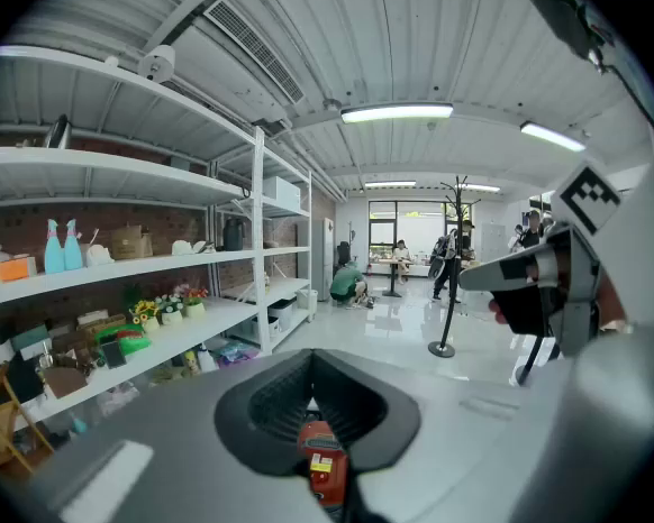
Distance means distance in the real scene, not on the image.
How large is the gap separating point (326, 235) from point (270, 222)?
1.06 metres

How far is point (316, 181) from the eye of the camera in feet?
12.01

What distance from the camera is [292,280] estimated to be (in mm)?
2078

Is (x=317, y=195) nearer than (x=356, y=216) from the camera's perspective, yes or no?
Yes

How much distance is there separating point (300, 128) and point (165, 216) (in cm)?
193.5

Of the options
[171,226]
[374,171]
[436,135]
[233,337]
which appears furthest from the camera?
[374,171]

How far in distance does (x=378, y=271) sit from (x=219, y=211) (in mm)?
5112

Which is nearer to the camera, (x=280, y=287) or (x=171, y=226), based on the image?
(x=171, y=226)

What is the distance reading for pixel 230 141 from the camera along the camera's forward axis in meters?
0.99

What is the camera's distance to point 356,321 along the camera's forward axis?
224.0 centimetres

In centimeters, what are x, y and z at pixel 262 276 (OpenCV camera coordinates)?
(-47.5, 11.0, 119.2)

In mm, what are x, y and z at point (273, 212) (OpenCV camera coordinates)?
(-608, -569, 1869)

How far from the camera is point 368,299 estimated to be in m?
2.92

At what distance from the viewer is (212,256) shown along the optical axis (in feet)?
2.59

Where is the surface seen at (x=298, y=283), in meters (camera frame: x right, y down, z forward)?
(-0.324, 0.248, 1.890)

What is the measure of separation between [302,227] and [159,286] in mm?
2345

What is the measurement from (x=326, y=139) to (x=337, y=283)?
2.46 meters

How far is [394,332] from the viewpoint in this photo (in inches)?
74.92

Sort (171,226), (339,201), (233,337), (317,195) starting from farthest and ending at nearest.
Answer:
(339,201) > (317,195) > (233,337) > (171,226)

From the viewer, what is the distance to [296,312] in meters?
2.07

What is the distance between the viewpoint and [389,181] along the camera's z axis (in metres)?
3.74

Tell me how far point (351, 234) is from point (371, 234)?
43.40 inches

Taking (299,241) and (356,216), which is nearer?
(299,241)
